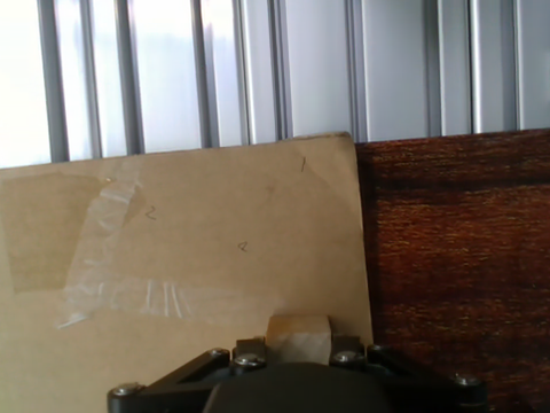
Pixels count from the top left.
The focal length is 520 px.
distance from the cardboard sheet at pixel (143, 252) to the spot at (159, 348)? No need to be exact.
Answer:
5 cm
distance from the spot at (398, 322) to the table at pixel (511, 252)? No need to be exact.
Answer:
7 cm
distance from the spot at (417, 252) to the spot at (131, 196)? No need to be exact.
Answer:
15 cm
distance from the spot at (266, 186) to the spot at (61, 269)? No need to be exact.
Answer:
12 cm
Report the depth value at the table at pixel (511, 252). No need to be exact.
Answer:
27 cm
